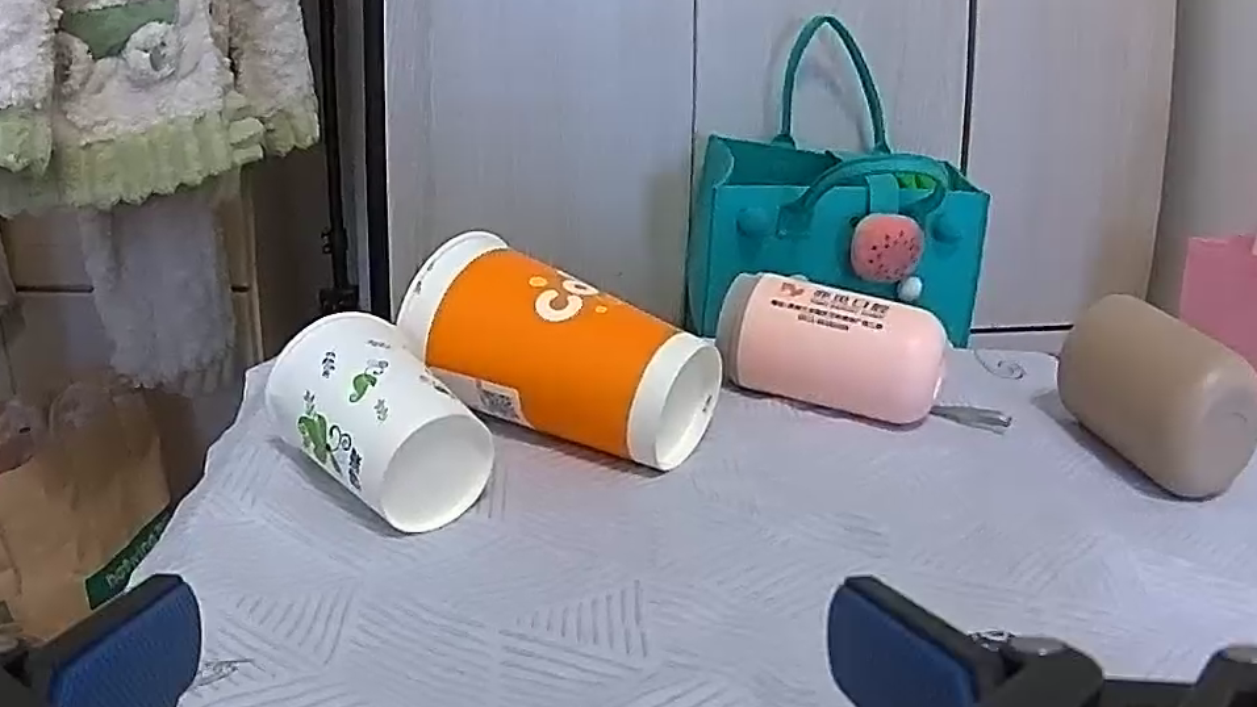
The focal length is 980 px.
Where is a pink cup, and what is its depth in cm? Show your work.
Pixel: (809, 342)
Edges: (818, 403), (844, 291)
Span in pixels = sqrt((844 - 818)^2 + (403 - 291)^2) = 115 px
Real span: about 5.9 cm
Distance from the camera = focal length * real span / span in pixels = 980 * 5.9 / 115 = 50.3 cm
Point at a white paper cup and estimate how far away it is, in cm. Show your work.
Pixel: (349, 394)
Edges: (295, 338), (466, 509)
Span in pixels = sqrt((466 - 295)^2 + (509 - 338)^2) = 242 px
Real span: about 10.1 cm
Distance from the camera = focal length * real span / span in pixels = 980 * 10.1 / 242 = 40.9 cm
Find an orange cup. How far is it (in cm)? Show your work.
Pixel: (531, 347)
Edges: (410, 286), (705, 430)
Span in pixels = sqrt((705 - 410)^2 + (430 - 286)^2) = 328 px
Real span: about 15.5 cm
Distance from the camera = focal length * real span / span in pixels = 980 * 15.5 / 328 = 46.3 cm
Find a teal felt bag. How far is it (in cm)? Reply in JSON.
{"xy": [772, 205], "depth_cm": 90.7}
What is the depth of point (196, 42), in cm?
74.1
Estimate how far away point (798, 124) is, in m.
1.073
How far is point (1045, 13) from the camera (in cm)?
104.8
